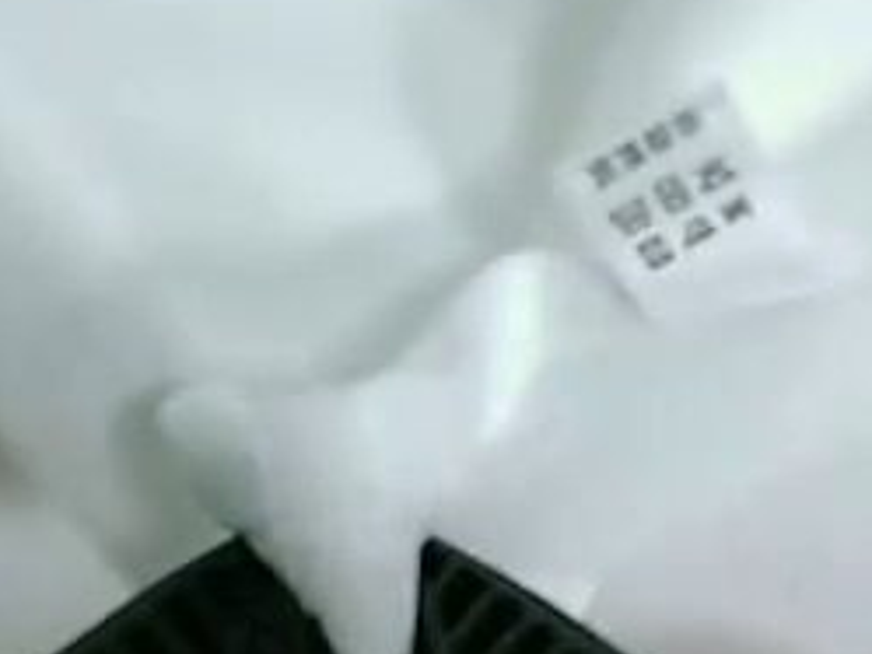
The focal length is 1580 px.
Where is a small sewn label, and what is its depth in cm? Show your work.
Pixel: (677, 215)
Edges: (638, 134), (727, 305)
Size in the image = √((727 - 638)² + (305 - 134)²) = 193 px
Real size ≈ 1.9 cm
Depth = focal length · real size / size in the image = 1580 · 1.9 / 193 = 15.6 cm
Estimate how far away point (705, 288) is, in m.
0.147
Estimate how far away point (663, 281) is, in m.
0.146
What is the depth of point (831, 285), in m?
0.149
